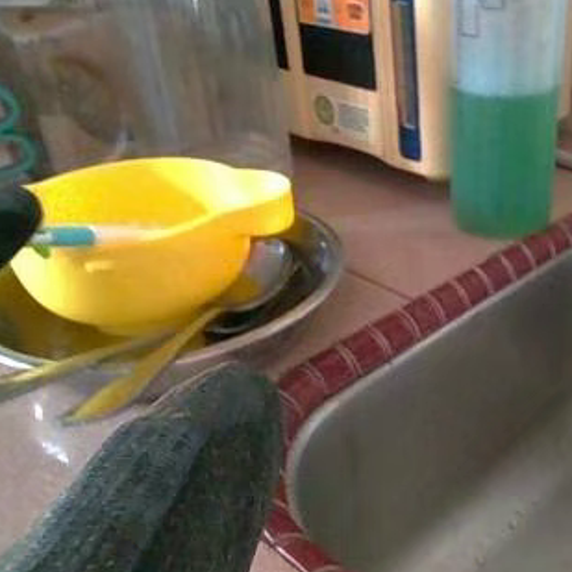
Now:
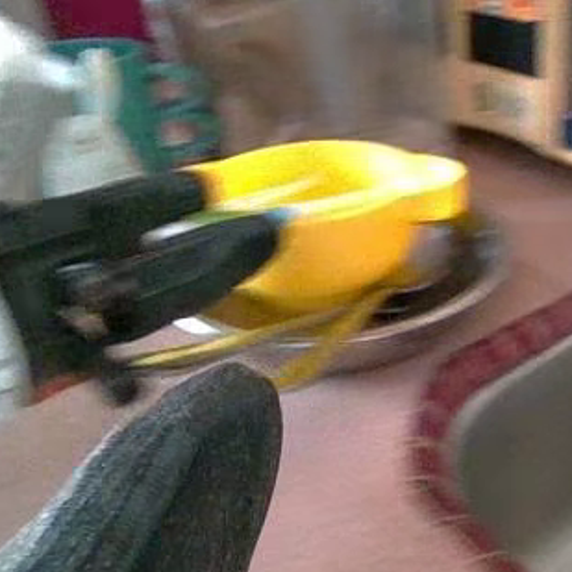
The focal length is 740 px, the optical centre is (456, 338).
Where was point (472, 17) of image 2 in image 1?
[303, 30]
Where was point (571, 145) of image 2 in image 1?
[409, 155]
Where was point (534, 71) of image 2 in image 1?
[368, 83]
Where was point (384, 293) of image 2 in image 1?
[214, 313]
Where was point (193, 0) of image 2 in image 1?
[0, 14]
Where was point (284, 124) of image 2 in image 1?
[110, 143]
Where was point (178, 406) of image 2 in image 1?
on the gripper
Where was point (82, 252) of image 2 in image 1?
out of view
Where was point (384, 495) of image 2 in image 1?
hidden
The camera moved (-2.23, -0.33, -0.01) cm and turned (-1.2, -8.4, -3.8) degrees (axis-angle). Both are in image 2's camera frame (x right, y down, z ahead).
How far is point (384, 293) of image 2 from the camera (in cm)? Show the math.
In image 1: (214, 313)
Lens distortion: small
Corrected for the turn = (214, 313) rotated by (1.2, 8.4, 3.8) degrees = (332, 287)
Parallax in x = 332 - 384 = -52 px
Pixels from centre = 332 - 456 = -124 px
Depth = (focal length * move right - pixels from centre * move ahead) / parallax = (740 * (-2.23) - (-124) * (-0.01)) / (-52) = (-1650.2 - 1.24) / (-52) = -1651.44 / (-52) = 31.8 cm
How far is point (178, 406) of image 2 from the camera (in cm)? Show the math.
In image 1: it moves with the camera, so can't triangulate
Estimated depth ≈ 8.0 cm
